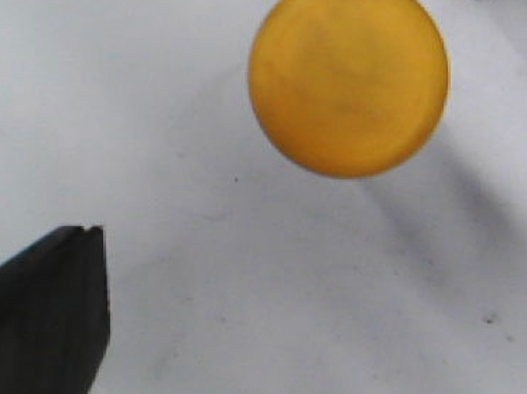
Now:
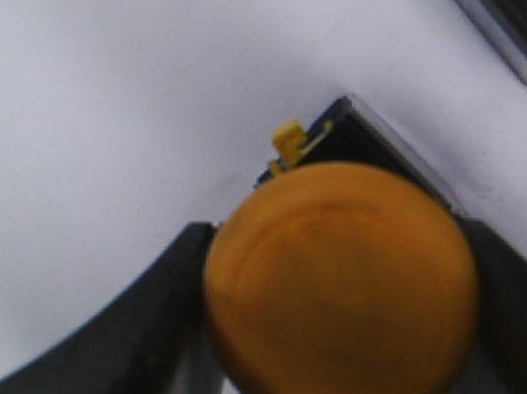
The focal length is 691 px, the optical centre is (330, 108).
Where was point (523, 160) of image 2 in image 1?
[471, 57]
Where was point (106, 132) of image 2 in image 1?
[126, 25]
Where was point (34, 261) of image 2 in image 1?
[60, 135]
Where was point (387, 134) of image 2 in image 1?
hidden
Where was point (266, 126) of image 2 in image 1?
hidden
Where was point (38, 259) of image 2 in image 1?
[64, 132]
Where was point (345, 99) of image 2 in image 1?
out of view
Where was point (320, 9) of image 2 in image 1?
out of view
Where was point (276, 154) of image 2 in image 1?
hidden
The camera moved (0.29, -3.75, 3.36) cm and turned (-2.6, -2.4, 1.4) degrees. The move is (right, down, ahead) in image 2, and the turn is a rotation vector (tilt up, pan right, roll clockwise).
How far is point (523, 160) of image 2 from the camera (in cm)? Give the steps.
Match in image 1: (471, 57)
Lens distortion: small
With the camera's turn undone = (471, 57) rotated by (2.6, 2.4, -1.4) degrees = (500, 21)
Shift in y = 21 - 160 = -139 px
Pixels from centre = 21 - 108 = -87 px
Depth = (focal length * move down - pixels from centre * move ahead) / shift = (691 * (-3.75) - (-87) * 3.36) / (-139) = (-2591.25 - (-292.32)) / (-139) = -2298.93 / (-139) = 16.5 cm
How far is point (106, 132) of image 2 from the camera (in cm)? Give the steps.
Match in image 1: (126, 25)
Lens distortion: small
With the camera's turn undone = (126, 25) rotated by (2.6, 2.4, -1.4) degrees = (154, -1)
Shift in y = -1 - 132 = -133 px
Pixels from centre = -1 - 108 = -109 px
Depth = (focal length * move down - pixels from centre * move ahead) / shift = (691 * (-3.75) - (-109) * 3.36) / (-133) = (-2591.25 - (-366.24)) / (-133) = -2225.01 / (-133) = 16.7 cm
